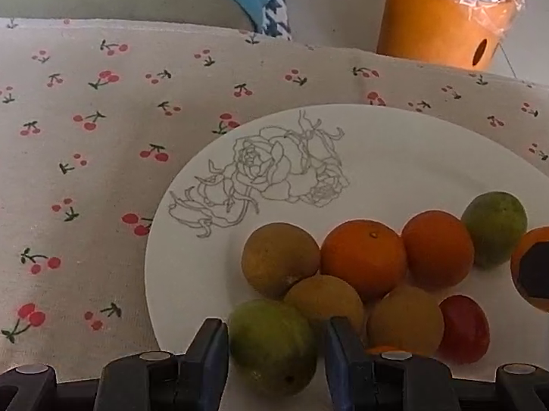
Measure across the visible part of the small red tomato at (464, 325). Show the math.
Actual size: about 2.5 cm
Edge pixels: (462, 364), (466, 296)
Size in pixels = sqrt((466 - 462)^2 + (364 - 296)^2) = 68 px
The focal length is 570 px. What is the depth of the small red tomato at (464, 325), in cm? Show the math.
Distance = focal length * actual size / size in pixels = 570 * 2.5 / 68 = 21.0 cm
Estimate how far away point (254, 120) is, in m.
0.30
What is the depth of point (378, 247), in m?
0.21
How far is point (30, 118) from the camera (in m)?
0.28
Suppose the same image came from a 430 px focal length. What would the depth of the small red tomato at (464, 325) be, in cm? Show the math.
Distance = focal length * actual size / size in pixels = 430 * 2.5 / 68 = 15.8 cm
